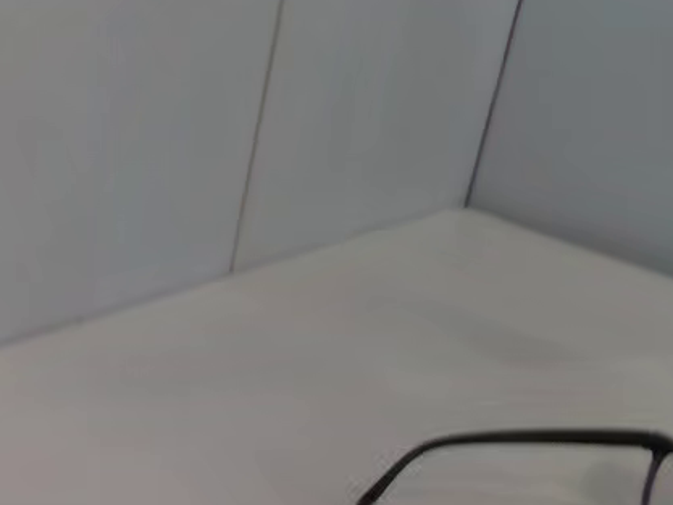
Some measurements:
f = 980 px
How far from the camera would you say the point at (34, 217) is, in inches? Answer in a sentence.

Looking through the camera, the point at (34, 217) is about 19.5 in away.

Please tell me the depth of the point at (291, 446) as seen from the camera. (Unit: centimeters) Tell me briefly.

The point at (291, 446) sits 48.3 cm from the camera.

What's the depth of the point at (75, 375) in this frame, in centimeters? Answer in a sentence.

From the lens, the point at (75, 375) is about 50.2 cm away.

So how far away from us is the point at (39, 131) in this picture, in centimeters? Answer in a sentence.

The camera is separated from the point at (39, 131) by 47.5 cm.

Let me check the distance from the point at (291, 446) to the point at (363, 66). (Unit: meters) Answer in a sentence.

A straight line from the point at (291, 446) to the point at (363, 66) would be 0.337 m long.

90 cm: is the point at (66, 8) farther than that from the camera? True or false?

False.

